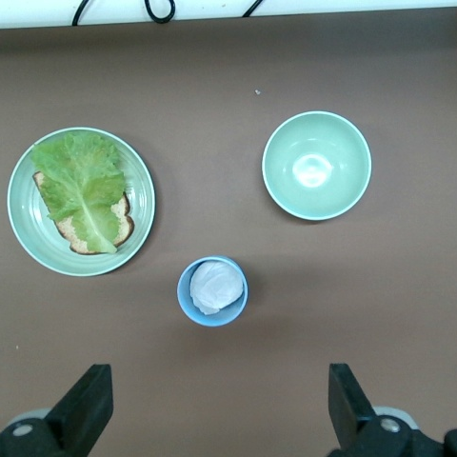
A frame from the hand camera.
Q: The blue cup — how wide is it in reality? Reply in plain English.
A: Probably around 0.084 metres.
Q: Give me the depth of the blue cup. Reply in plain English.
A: 0.438 metres, roughly.
